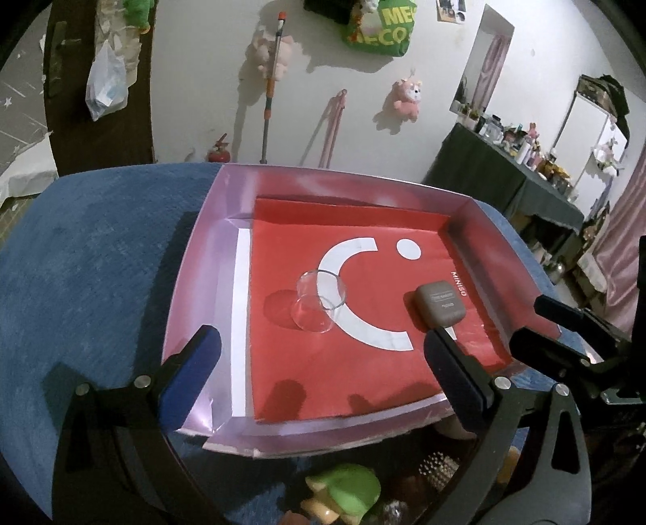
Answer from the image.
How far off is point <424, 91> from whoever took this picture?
112.1 cm

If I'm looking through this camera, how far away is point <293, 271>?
23.1 cm

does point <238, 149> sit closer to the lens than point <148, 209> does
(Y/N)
N

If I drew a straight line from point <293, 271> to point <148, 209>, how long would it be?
19.7 cm

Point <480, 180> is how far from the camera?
114.2 cm

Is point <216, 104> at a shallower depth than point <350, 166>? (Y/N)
Y

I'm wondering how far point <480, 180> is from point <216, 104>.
150.2 cm

